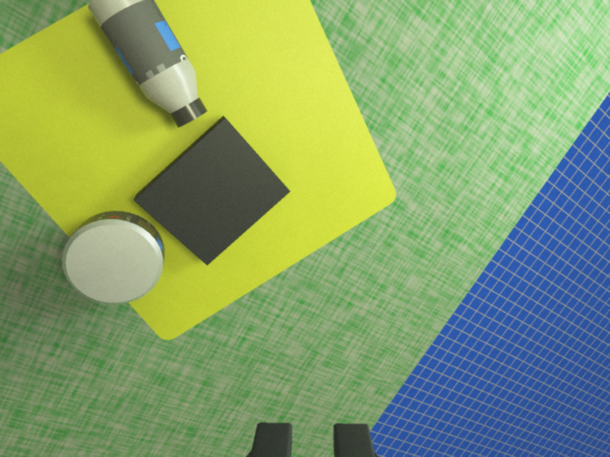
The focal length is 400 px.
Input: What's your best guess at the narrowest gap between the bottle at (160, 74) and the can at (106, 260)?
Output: About 4 inches.
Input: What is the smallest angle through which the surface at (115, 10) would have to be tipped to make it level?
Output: About 14 deg.
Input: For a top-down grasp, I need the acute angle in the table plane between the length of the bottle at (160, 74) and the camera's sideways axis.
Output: About 63 deg.
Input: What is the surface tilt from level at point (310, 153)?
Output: About 0 deg.
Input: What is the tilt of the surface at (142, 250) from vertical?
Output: About 90 deg.
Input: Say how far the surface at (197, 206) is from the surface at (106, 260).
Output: About 4 inches.
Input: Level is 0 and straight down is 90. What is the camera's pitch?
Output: About 66 deg.
